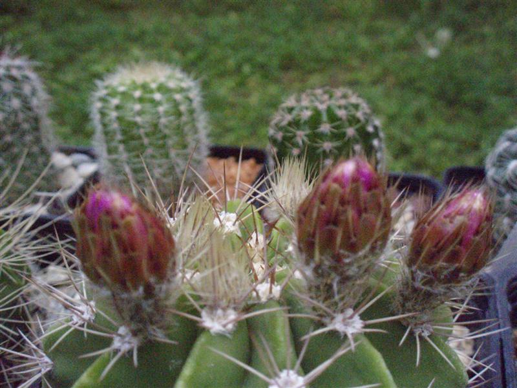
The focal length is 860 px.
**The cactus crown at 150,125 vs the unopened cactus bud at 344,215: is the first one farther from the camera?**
yep

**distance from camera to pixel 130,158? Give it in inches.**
~13.2 inches

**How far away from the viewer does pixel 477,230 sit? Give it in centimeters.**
~21.0 centimeters

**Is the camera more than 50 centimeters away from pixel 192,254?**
nope

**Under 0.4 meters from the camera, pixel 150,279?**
yep

